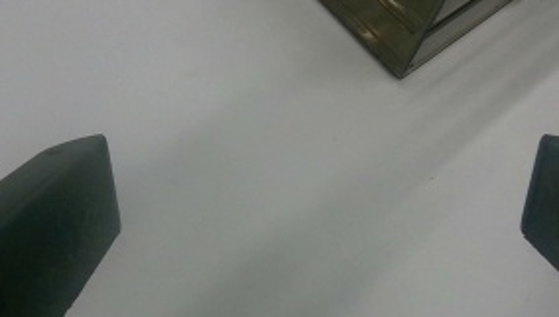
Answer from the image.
Prompt: Please determine how far apart the point at (199, 63) and the point at (77, 251) are. Measure in inches.
Response: It comes to 6.2 inches.

Prompt: Please determine how far apart the point at (510, 136) and the point at (325, 251) are. Measure in inches.
Response: It comes to 4.6 inches.

Prompt: Please determine how far apart the point at (463, 288) and the point at (333, 22) are. Measure in inches.
Response: It comes to 6.1 inches.

Prompt: Distance of the point at (463, 288) from camera < 4 inches?
Response: no

Prompt: Depth check: is the point at (77, 251) in front of the point at (510, 136) from the camera's point of view?
Response: yes

Prompt: What's the camera depth reading for the point at (333, 22), in inches?
Response: About 9.5 inches.

Prompt: The point at (325, 251) and the point at (199, 63): how much farther off is the second one, in inches?
Response: I'd say 1.3 inches.

